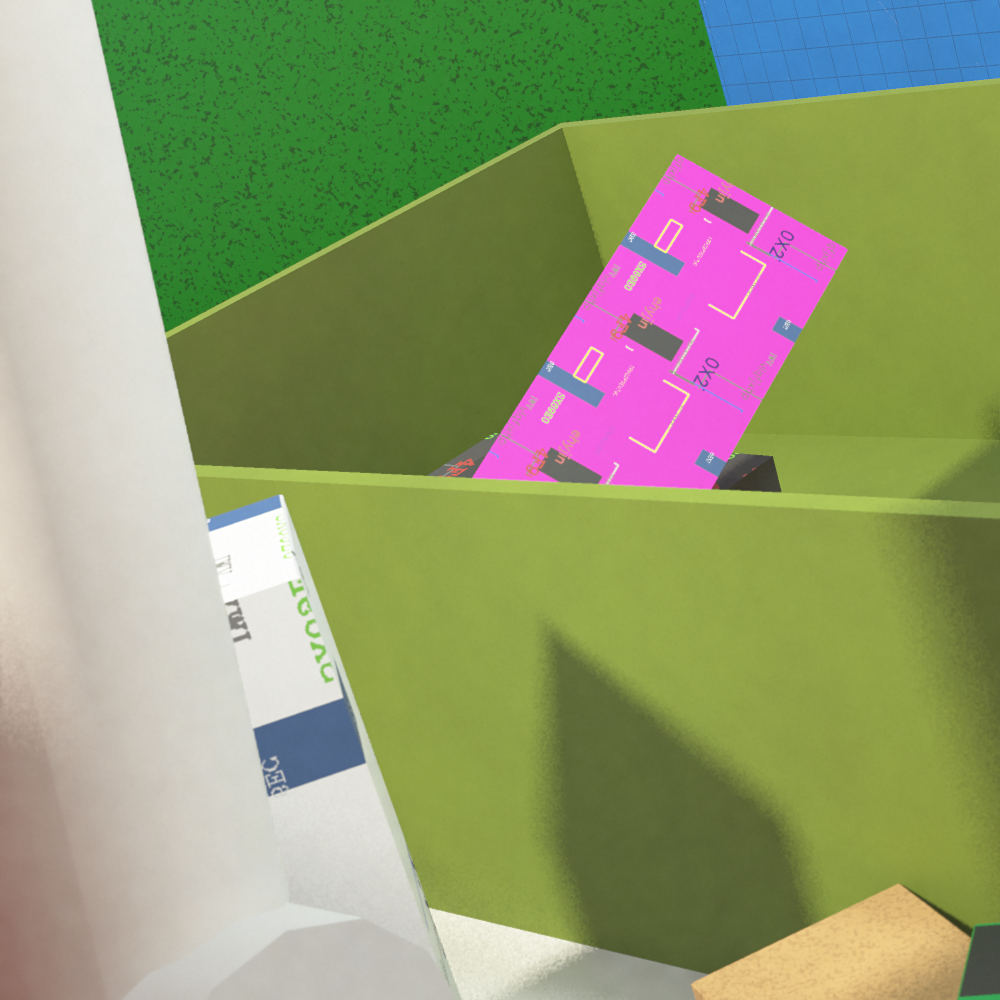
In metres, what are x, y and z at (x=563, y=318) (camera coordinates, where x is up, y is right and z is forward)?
(0.091, 0.032, 1.214)

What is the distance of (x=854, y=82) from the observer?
159.4 centimetres

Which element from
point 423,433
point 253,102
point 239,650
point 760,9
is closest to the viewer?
point 239,650

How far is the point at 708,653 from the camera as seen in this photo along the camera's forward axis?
2.302 ft

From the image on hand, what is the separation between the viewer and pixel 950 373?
1.110 meters

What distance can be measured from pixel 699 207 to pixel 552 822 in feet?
0.821

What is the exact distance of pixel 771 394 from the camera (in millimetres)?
1193

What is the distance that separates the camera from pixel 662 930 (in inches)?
30.61

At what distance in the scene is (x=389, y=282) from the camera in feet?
3.714

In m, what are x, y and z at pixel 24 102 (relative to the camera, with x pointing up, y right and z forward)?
(0.074, -0.089, 0.452)

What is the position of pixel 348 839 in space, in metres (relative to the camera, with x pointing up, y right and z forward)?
(-0.092, -0.041, 0.655)

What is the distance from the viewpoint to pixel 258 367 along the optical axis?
1.080 metres

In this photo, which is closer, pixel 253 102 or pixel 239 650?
pixel 239 650

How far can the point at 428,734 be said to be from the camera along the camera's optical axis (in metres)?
0.817

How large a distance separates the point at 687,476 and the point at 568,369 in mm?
58

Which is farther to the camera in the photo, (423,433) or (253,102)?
(253,102)

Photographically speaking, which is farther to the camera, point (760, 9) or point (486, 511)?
point (760, 9)

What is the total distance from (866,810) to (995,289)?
1.448 feet

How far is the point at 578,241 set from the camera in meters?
1.219

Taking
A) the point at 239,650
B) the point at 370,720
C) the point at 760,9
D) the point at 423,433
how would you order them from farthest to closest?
the point at 760,9 > the point at 423,433 > the point at 370,720 > the point at 239,650

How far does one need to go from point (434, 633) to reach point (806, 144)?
41.2 cm

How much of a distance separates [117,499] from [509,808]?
0.359 metres

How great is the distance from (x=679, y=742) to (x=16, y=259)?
33.3 cm
